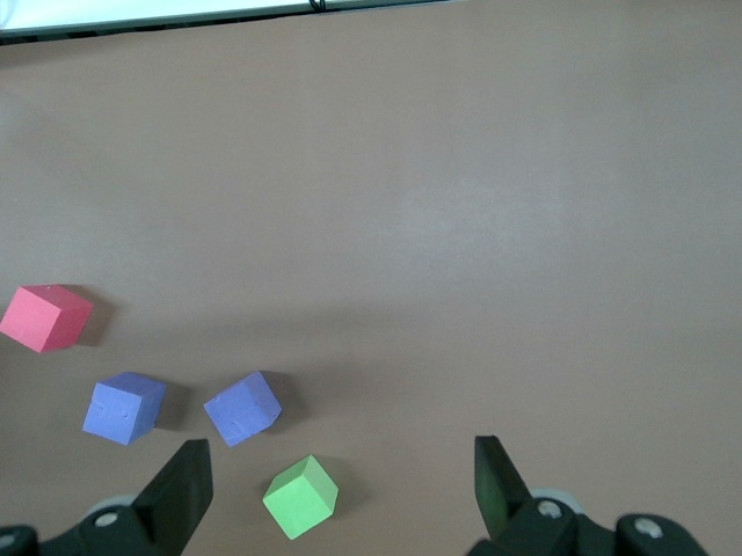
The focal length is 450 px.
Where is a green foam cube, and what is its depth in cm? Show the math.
Pixel: (300, 495)
Edge pixels: (272, 517), (329, 477)
Size in pixels = sqrt((329 - 272)^2 + (517 - 477)^2) = 70 px
Real size: about 8.0 cm
Depth = focal length * real size / size in pixels = 450 * 8.0 / 70 = 51.4 cm
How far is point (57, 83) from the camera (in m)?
0.578
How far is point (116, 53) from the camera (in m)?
0.573
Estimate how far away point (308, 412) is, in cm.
57.6
